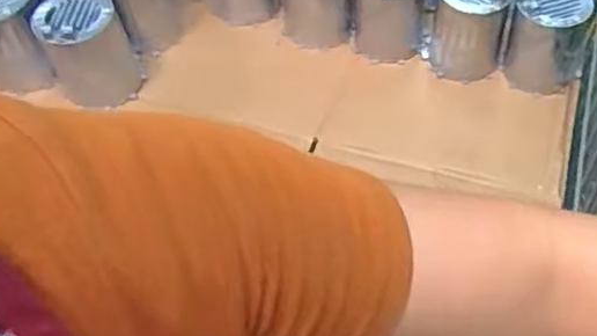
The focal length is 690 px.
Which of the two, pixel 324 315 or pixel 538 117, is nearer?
pixel 324 315

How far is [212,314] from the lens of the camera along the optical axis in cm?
24.2

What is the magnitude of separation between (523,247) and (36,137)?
8.39 inches

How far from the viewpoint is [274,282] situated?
0.838 feet

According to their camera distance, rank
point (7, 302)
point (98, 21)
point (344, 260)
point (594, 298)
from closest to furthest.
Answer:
point (7, 302), point (344, 260), point (594, 298), point (98, 21)

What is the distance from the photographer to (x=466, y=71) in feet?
2.771

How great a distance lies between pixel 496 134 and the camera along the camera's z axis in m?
0.842

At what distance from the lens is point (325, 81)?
891mm

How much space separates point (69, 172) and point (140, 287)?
1.71 inches

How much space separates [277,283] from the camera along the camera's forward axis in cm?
25.6

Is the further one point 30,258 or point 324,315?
point 324,315

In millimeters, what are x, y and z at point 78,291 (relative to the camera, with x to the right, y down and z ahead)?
(-66, 37, 219)

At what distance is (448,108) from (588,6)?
0.210 metres

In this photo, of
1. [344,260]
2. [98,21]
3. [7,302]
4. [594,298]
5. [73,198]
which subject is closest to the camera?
[7,302]

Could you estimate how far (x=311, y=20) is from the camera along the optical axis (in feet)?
3.053

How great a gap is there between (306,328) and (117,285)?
8.0 cm

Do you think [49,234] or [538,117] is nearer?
[49,234]

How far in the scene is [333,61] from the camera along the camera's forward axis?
88.6cm

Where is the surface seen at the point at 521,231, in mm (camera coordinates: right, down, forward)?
(106, 30, 319)

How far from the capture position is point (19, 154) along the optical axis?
23.0cm

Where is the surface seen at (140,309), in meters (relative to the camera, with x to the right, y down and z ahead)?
(-0.049, 0.045, 0.226)

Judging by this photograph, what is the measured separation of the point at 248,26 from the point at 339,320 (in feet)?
2.252

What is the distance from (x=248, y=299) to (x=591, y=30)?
2.114 ft
